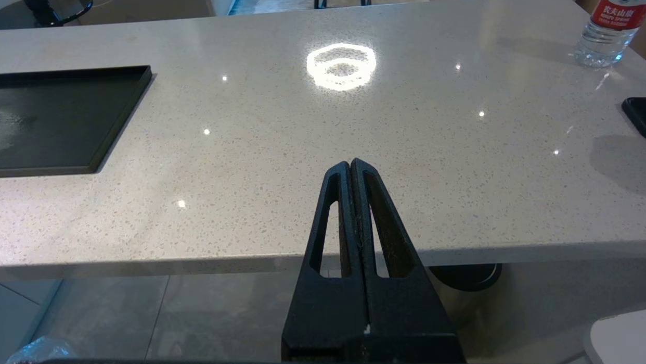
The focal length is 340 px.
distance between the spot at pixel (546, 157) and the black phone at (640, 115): 14.9 cm
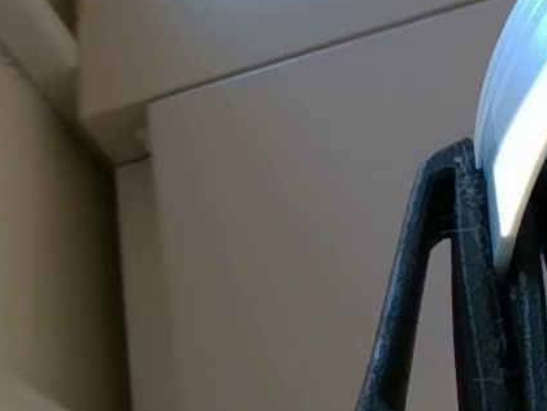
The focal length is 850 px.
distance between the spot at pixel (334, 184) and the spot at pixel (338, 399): 9.9 cm
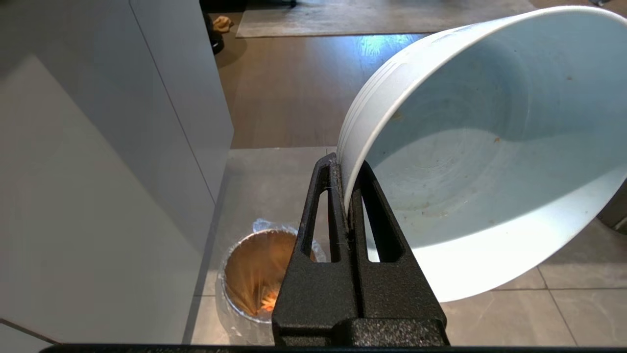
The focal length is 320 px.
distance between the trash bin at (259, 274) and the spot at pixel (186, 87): 48.3 cm
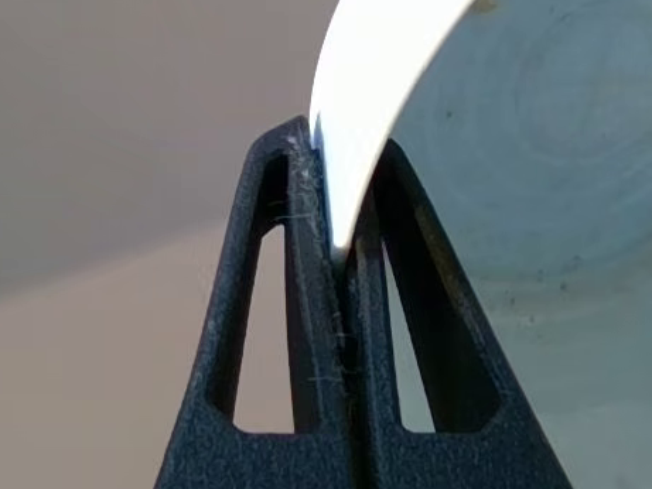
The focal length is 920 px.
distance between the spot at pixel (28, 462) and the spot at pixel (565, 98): 20.8 cm
